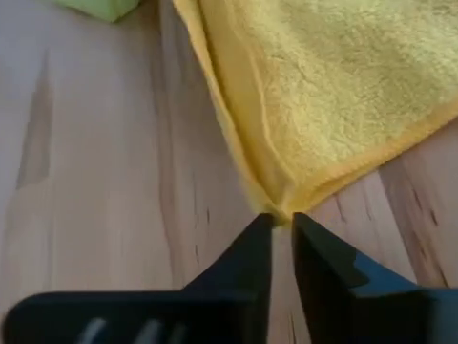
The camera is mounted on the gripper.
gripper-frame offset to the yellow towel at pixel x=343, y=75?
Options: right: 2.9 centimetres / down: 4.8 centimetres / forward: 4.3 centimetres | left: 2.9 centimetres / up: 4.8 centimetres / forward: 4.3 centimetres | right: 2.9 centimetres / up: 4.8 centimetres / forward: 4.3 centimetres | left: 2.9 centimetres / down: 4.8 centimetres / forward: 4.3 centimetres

right: 2.9 centimetres / up: 4.8 centimetres / forward: 4.3 centimetres

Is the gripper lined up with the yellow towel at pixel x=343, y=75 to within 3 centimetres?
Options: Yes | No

No

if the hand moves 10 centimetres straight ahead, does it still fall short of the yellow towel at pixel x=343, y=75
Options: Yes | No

No

